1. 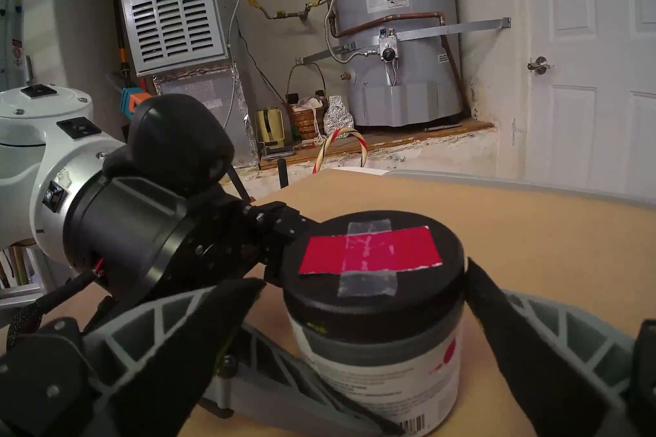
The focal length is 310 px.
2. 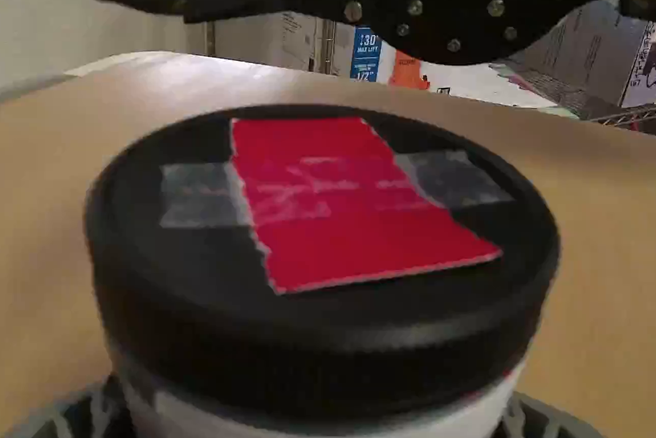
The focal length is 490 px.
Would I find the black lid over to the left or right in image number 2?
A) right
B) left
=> B)
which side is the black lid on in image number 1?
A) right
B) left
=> A)
